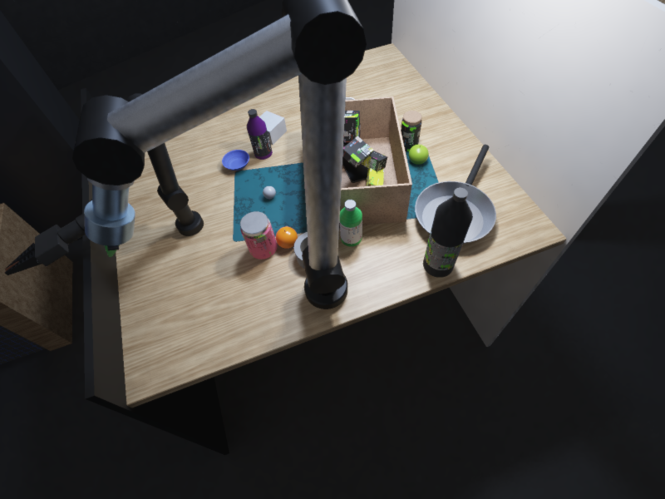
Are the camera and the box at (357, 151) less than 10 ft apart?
Yes

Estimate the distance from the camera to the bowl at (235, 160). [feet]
4.7 ft

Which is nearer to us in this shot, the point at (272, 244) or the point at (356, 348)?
The point at (272, 244)

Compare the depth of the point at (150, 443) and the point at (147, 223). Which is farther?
The point at (150, 443)

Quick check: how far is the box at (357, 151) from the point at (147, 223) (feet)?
2.4 ft

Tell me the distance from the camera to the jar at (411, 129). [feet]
4.3 ft

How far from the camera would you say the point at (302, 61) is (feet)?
1.6 ft

